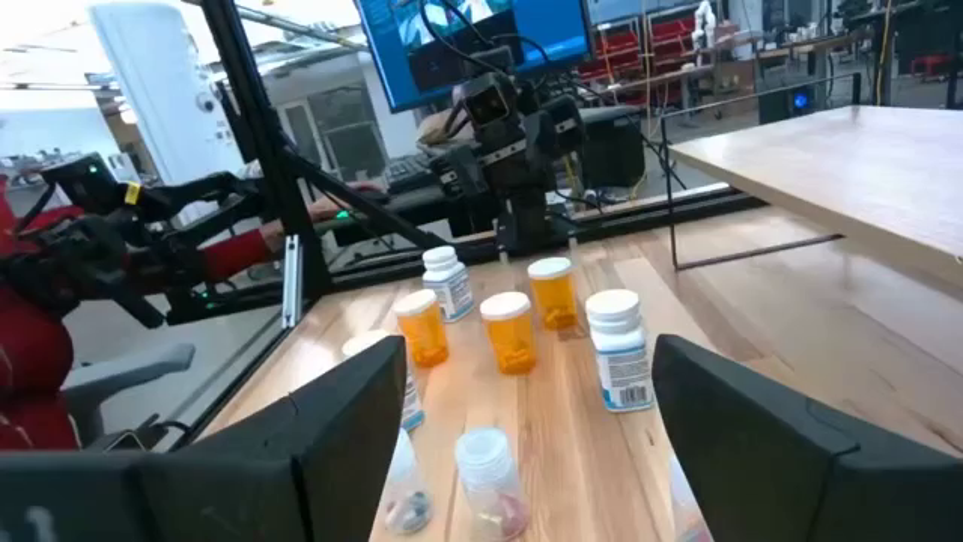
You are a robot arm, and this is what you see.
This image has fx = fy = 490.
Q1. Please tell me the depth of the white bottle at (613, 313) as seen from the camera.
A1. about 34.3 cm

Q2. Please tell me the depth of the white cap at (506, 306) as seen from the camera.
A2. about 43.7 cm

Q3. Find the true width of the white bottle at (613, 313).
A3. about 3.5 cm

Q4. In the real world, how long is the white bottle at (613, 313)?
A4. about 8.9 cm

